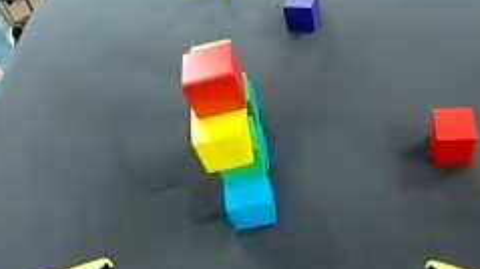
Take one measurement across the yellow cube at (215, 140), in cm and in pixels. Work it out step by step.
Physical size: about 3.5 cm
Opposite edges: (191, 142), (251, 138)
Size in pixels = sqrt((251 - 191)^2 + (142 - 138)^2) = 60 px
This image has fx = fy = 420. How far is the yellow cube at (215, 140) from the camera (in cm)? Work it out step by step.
Depth = focal length * physical size / size in pixels = 420 * 3.5 / 60 = 24.5 cm
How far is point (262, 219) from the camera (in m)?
0.290
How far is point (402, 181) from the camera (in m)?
0.298
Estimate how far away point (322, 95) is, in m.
0.372
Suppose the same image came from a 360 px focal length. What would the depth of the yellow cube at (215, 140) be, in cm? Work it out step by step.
Depth = focal length * physical size / size in pixels = 360 * 3.5 / 60 = 21.0 cm
